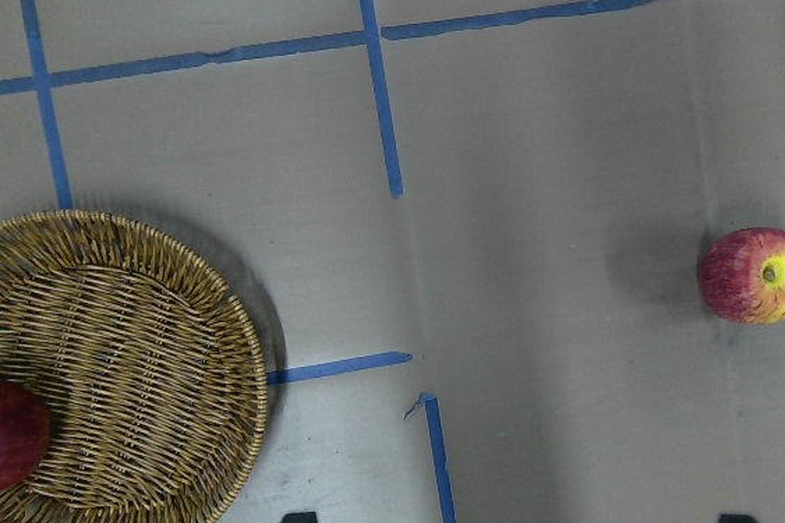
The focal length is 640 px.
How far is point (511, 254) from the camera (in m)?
0.493
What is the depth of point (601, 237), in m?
0.499
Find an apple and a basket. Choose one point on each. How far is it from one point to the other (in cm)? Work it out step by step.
Apple: pixel (755, 269), depth ≈ 44.9 cm
Basket: pixel (137, 346), depth ≈ 46.8 cm
Difference in the image plane ≈ 44.3 cm
Depth difference = 46.8 - 44.9 = 1.9 cm
Total distance = √(difference in the image plane² + depth difference²) = √(44.3² + 1.9²) = 44.3 cm
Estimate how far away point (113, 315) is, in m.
0.465
